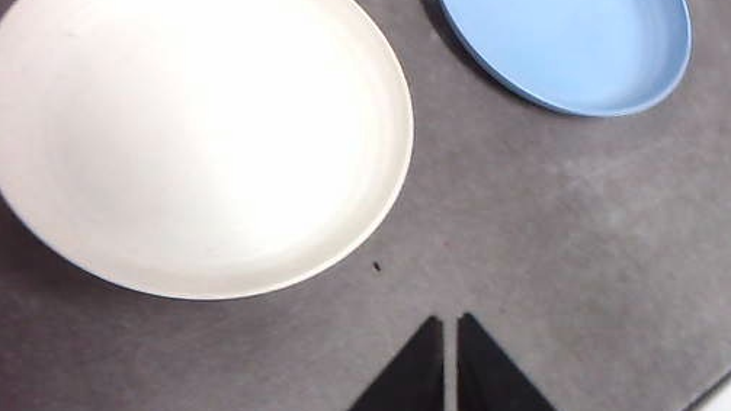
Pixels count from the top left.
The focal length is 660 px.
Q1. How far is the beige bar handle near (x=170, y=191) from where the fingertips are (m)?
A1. I'd need a view that shows the beige bar handle, and this one doesn't.

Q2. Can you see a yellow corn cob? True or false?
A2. False.

